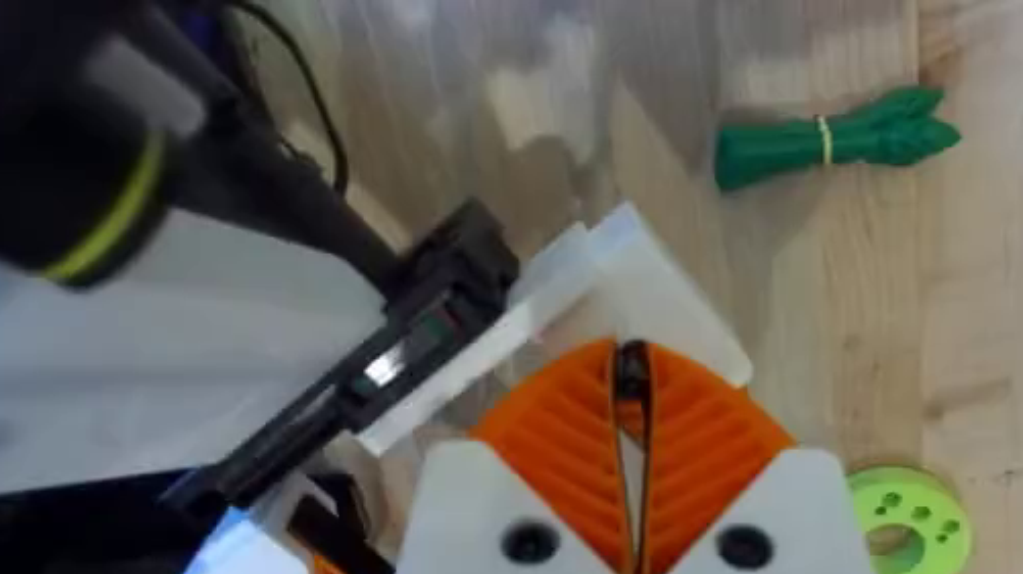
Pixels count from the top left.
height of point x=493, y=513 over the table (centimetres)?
25.1 centimetres
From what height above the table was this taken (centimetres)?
34.3 centimetres
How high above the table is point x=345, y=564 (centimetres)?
17.1 centimetres
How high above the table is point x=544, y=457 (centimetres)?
23.3 centimetres
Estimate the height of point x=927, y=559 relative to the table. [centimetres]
2.0 centimetres
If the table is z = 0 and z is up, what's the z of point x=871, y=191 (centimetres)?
0.0 centimetres
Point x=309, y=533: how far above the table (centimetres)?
17.2 centimetres
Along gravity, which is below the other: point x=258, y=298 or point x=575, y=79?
Point x=575, y=79
